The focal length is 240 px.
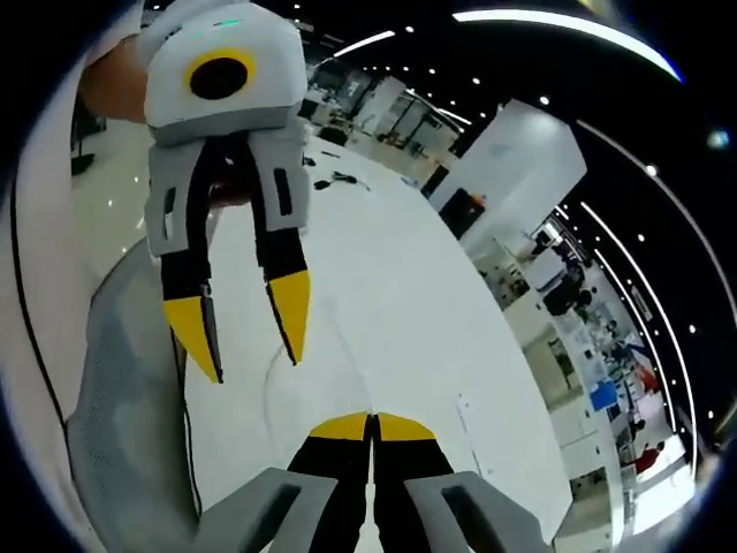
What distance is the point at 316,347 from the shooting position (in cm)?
44.2

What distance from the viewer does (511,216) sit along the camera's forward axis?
2437 millimetres

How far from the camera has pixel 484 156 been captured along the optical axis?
2496 mm

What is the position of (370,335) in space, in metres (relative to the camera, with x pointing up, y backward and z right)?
(-0.087, -0.533, 0.001)

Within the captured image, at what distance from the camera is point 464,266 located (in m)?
1.130

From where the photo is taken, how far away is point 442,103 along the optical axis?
426.3 centimetres

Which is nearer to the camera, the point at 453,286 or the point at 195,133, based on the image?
the point at 195,133

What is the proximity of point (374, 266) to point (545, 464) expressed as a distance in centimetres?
94.6

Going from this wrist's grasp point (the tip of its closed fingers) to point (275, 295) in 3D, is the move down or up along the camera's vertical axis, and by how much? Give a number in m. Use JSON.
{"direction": "up", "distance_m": 0.056}

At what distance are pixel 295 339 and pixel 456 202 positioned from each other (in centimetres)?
290.6

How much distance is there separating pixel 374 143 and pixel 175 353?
5.759m

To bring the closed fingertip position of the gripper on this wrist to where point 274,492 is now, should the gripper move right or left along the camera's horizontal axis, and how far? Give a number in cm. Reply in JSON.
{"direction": "left", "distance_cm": 3.5}

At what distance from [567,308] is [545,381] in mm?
1854

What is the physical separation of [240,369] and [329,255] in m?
0.386

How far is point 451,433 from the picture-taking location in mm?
467

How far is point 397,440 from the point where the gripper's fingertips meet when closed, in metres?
0.050

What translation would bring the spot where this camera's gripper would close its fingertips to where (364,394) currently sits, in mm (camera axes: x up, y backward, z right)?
(-128, -302, -21)

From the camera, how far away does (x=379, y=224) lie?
2.986ft

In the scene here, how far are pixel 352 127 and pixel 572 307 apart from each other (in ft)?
17.841

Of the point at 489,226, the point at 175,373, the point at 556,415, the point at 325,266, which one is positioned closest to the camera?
the point at 175,373

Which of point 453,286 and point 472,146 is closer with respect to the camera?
point 453,286

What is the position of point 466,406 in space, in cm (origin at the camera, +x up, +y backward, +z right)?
(-28.3, -54.7, 25.0)

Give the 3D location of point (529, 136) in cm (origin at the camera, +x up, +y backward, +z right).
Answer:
(191.1, -196.3, 190.1)

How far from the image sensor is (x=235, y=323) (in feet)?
1.243

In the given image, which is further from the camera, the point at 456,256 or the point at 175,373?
the point at 456,256

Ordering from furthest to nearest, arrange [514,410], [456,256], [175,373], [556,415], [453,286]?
[556,415]
[456,256]
[453,286]
[514,410]
[175,373]

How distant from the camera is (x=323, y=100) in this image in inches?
148.66
